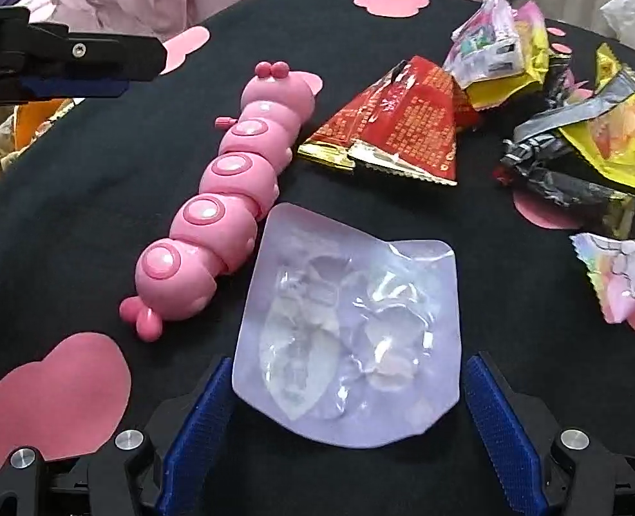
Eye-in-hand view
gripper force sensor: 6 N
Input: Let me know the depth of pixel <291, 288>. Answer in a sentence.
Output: The camera depth at pixel <291, 288> is 13.7 centimetres.
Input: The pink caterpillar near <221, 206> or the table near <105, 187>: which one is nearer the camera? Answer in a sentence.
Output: Between the pink caterpillar near <221, 206> and the table near <105, 187>, the one that comes first in depth is the pink caterpillar.
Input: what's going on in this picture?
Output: a robot gripper is over a black surface with a pink segmented toy, a clear plastic pack, some shiny wrappers and pink cutouts on it.
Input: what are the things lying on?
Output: a black cloth-like surface
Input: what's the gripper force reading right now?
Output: 6 N
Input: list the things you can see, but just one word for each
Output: toy, packaging, wrappers, cutouts, gripper
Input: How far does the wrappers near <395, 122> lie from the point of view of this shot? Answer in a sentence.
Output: Seen from the camera, the wrappers near <395, 122> lie at a depth of 16.9 centimetres.
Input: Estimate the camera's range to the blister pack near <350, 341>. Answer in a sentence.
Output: The camera is separated from the blister pack near <350, 341> by 12.7 centimetres.
